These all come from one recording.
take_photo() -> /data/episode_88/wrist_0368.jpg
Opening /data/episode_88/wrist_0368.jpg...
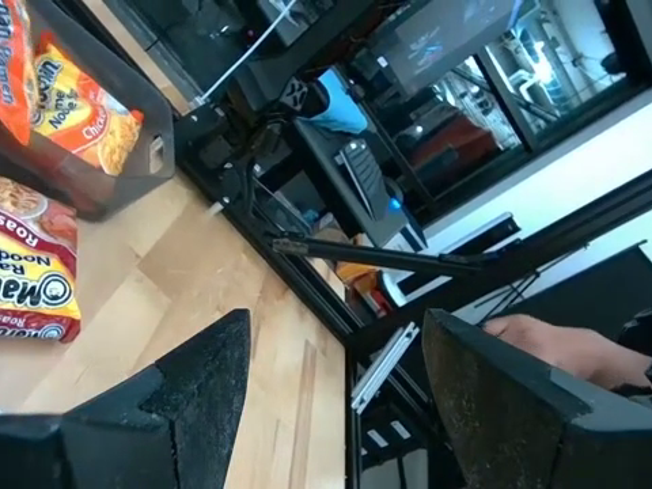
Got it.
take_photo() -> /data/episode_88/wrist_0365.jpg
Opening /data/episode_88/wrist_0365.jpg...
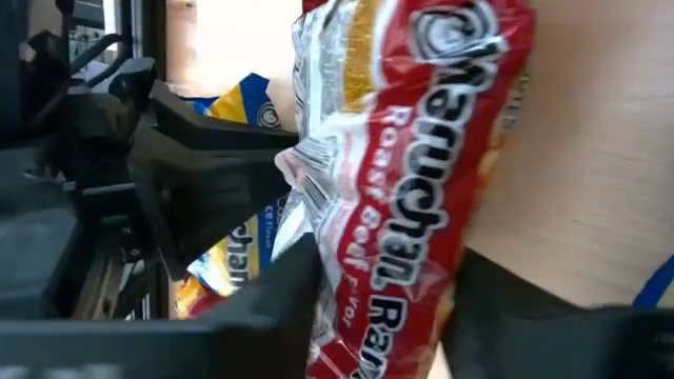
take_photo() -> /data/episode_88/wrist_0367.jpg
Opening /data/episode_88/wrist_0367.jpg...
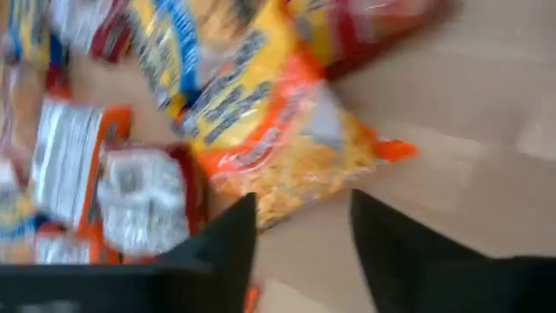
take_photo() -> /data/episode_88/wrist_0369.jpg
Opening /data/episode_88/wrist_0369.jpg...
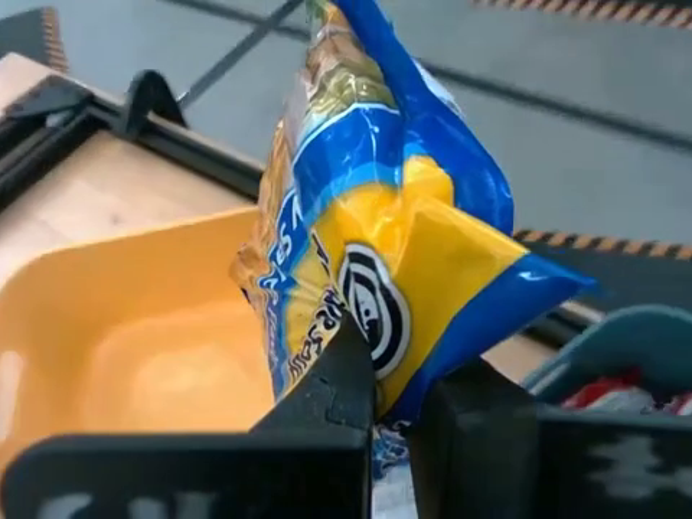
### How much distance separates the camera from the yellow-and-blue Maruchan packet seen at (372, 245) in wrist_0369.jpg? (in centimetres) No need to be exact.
9 cm

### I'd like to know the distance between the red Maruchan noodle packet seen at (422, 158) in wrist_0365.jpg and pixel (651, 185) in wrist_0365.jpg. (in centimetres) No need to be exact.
5 cm

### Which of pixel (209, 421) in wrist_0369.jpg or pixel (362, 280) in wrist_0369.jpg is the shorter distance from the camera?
Pixel (362, 280) in wrist_0369.jpg

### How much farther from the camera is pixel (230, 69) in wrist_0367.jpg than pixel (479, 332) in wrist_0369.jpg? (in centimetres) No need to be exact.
9 cm

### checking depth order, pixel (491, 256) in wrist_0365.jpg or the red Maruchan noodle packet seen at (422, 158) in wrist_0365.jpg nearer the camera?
The red Maruchan noodle packet seen at (422, 158) in wrist_0365.jpg

